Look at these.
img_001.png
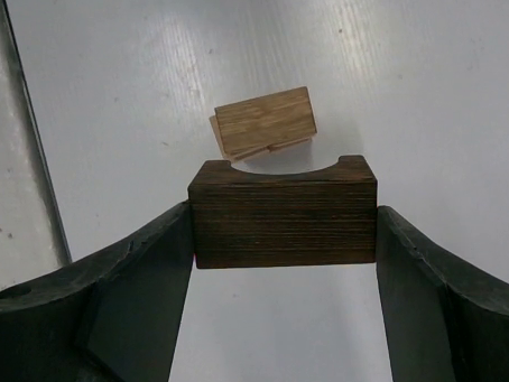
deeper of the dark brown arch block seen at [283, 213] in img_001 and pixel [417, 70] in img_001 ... pixel [417, 70] in img_001
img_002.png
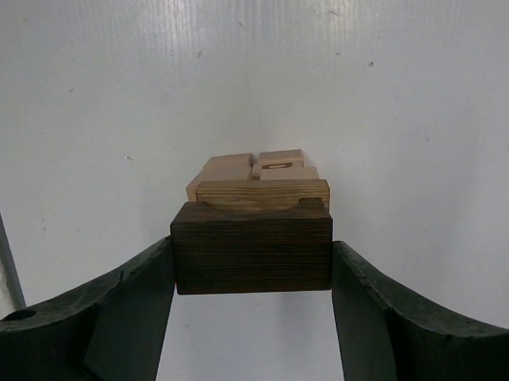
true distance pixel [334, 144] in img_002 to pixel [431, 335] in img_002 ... 21.4 centimeters
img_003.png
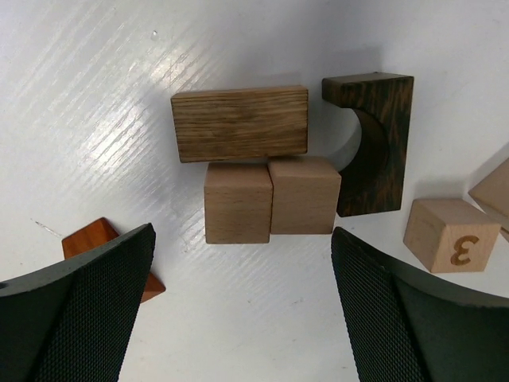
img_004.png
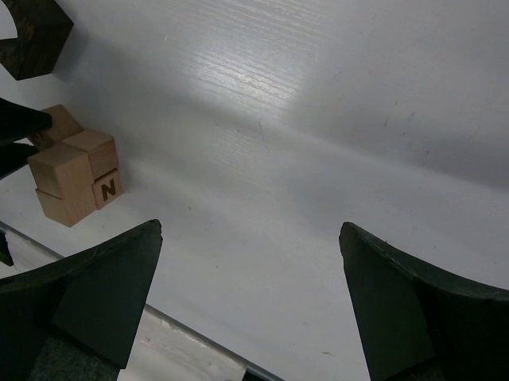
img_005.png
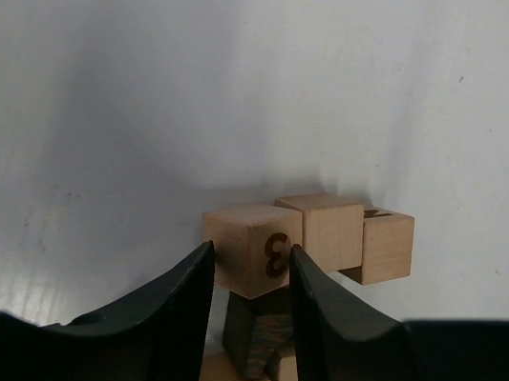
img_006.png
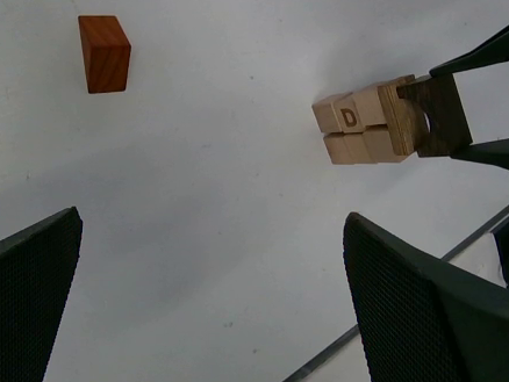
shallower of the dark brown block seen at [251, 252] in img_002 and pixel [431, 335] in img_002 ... pixel [431, 335] in img_002
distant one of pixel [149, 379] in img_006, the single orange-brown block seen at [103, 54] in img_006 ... pixel [149, 379] in img_006
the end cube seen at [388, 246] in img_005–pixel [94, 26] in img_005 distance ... 14.8 centimeters
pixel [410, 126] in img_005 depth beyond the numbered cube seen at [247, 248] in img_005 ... 6.6 centimeters
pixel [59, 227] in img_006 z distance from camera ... 12.9 centimeters
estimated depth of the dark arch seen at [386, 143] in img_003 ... 13.3 centimeters
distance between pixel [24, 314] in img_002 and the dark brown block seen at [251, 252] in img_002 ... 7.8 centimeters
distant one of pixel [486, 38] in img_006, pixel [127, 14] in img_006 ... pixel [486, 38] in img_006
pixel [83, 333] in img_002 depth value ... 7.5 centimeters
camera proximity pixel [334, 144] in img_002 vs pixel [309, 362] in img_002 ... pixel [334, 144] in img_002
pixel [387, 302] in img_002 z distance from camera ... 8.2 centimeters
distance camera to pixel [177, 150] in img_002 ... 27.0 centimeters
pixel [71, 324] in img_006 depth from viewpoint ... 34.1 centimeters
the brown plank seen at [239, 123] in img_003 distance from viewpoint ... 13.7 centimeters
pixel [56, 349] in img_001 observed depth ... 7.1 centimeters
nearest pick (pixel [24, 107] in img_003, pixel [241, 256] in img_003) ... pixel [24, 107] in img_003
